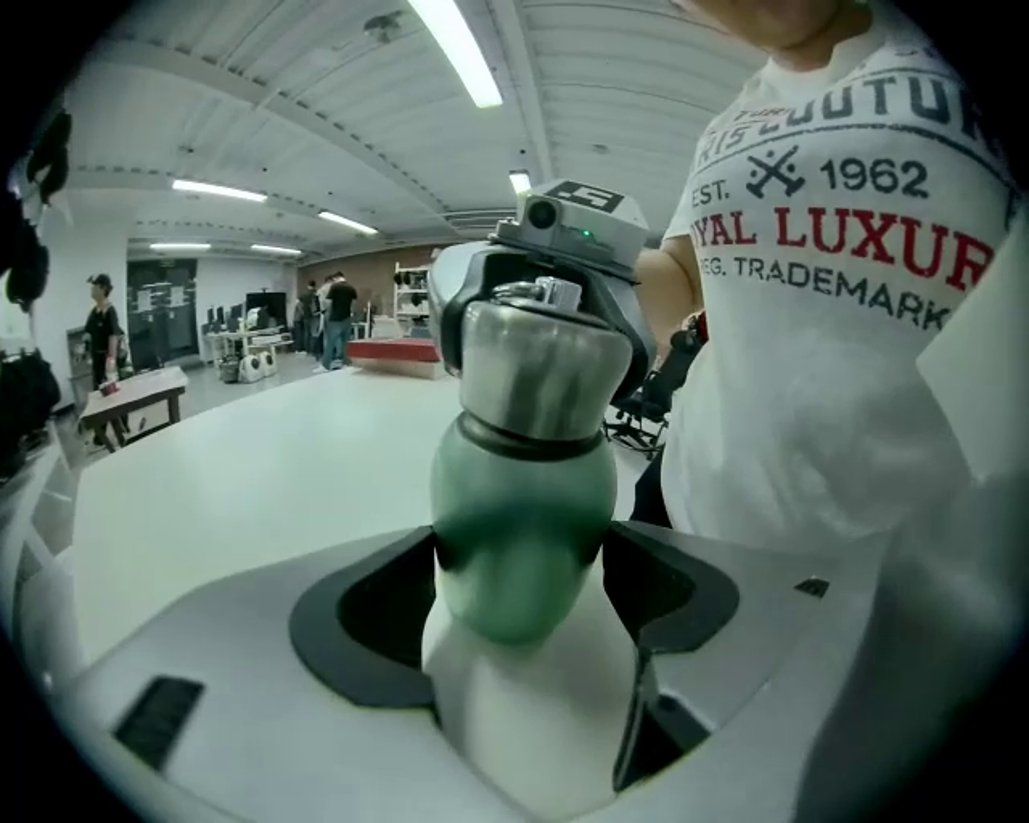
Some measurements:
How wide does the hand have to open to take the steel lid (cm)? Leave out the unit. 5.2
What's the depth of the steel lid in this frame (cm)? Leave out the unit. 6.7
